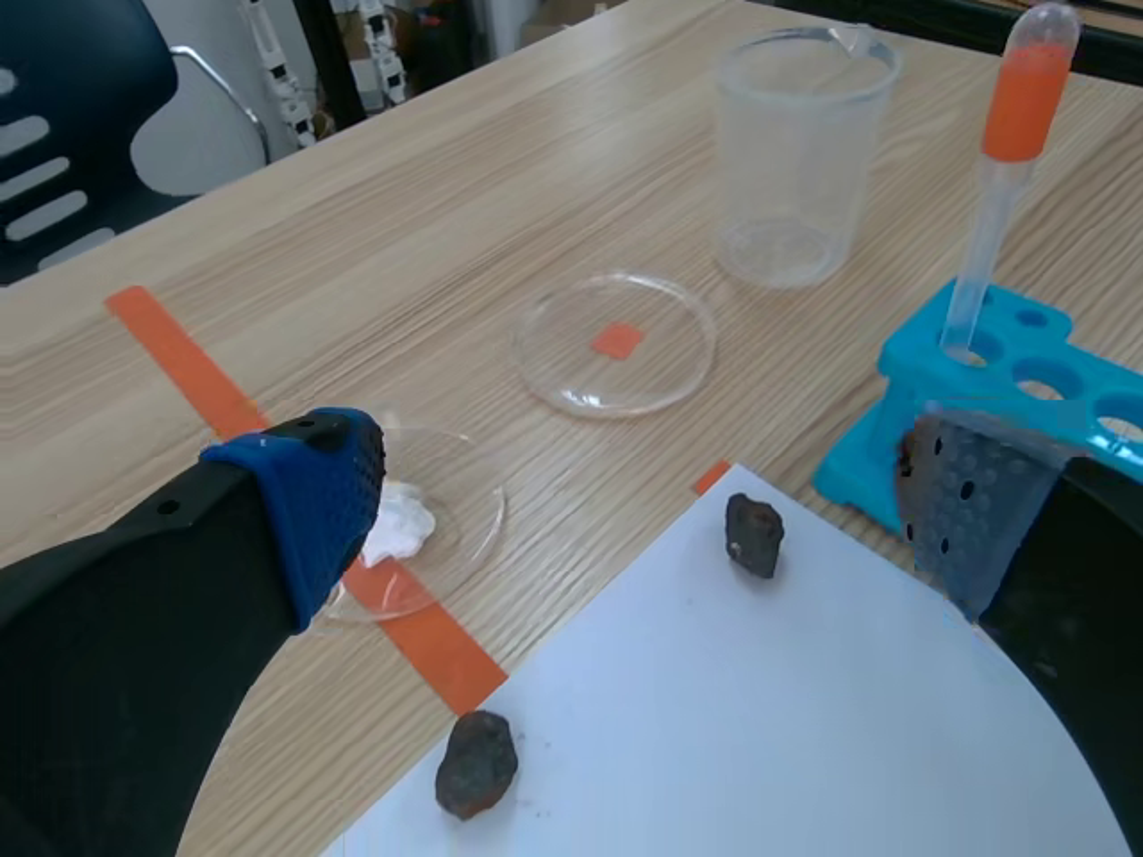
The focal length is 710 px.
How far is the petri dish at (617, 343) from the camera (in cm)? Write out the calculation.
Real size ≈ 9.2 cm
Edges: (513, 344), (715, 344)
Apparent size = 715 - 513 = 202 px
Distance = focal length * real size / apparent size = 710 * 9.2 / 202 = 32.3 cm
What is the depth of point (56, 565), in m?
0.062
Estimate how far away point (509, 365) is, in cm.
32.0
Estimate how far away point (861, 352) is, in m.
0.306
